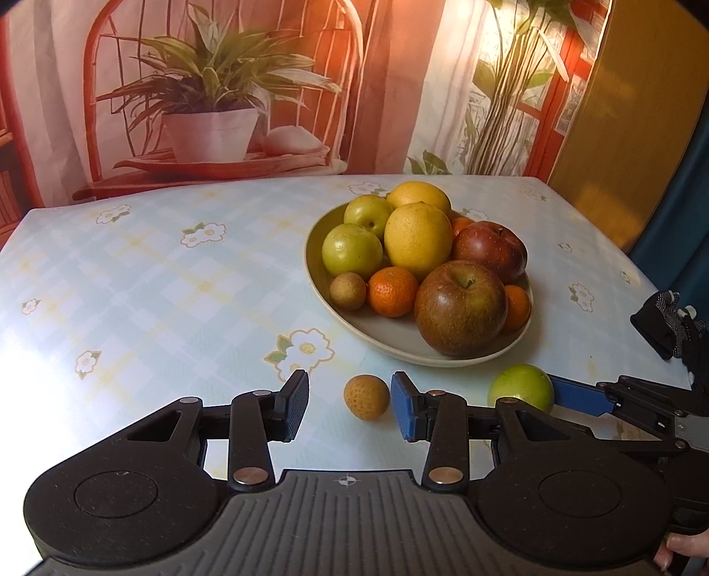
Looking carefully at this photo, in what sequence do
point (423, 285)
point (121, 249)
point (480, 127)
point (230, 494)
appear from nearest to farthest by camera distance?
point (230, 494) → point (423, 285) → point (121, 249) → point (480, 127)

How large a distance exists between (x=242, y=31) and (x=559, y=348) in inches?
19.75

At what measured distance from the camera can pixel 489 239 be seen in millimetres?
231

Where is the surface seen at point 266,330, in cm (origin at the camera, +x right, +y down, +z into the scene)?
(-5.6, 2.2, 22.5)

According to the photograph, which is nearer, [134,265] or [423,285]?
[423,285]

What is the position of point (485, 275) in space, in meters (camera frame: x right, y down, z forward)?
(0.089, -0.015, 0.201)

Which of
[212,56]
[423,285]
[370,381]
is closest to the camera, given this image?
[370,381]

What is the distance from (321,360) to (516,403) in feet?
0.466

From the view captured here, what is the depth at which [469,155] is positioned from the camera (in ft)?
1.840

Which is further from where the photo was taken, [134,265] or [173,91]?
[173,91]

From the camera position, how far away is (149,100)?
334 millimetres

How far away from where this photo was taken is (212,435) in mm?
93

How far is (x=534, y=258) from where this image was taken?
334 mm

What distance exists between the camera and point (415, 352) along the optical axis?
0.221 m

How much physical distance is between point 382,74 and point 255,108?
0.191 m

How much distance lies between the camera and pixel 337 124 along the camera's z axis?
0.453m

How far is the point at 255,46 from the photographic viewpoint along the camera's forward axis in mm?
325

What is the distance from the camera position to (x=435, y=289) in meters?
0.199

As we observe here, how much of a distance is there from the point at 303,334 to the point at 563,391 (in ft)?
0.598

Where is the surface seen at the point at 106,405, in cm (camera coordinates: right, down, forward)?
(-15.6, 6.9, 16.5)

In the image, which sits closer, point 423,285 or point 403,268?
point 423,285

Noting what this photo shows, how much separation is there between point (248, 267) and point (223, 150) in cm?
26.6

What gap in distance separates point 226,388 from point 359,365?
0.087m
